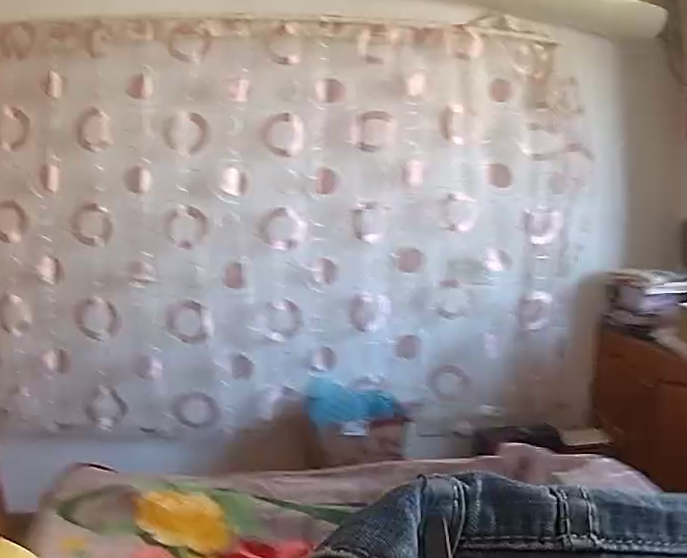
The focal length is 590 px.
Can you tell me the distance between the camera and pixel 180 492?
1.19 meters

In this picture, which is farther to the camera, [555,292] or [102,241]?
[555,292]

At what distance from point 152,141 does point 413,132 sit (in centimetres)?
85.6

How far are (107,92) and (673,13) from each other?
2143 mm

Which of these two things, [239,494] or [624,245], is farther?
[624,245]

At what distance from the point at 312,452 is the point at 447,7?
163.0cm

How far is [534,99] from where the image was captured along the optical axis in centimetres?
204.7

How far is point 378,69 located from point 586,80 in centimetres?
81.3

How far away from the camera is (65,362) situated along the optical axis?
1840mm

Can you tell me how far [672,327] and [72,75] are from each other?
220.2 centimetres

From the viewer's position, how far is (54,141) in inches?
69.37

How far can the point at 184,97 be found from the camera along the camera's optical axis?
6.030 ft

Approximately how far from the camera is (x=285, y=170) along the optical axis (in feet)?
6.33

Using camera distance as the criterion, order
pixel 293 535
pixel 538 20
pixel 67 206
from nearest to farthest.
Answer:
1. pixel 293 535
2. pixel 67 206
3. pixel 538 20

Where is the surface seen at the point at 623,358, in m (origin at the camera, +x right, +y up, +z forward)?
(1.031, -0.268, 2.023)

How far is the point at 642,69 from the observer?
213.2 cm

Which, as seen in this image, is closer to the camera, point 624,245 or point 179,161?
point 179,161

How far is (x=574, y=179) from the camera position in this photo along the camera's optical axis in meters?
2.10

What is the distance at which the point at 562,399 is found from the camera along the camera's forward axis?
2.17 m

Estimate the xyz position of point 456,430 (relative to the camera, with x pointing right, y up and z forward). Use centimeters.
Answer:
(40.9, -54.7, 210.1)

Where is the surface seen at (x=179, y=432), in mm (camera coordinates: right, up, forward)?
(-566, -502, 1939)

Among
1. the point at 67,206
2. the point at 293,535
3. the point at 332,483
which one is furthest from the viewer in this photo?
the point at 67,206

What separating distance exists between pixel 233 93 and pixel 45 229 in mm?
741
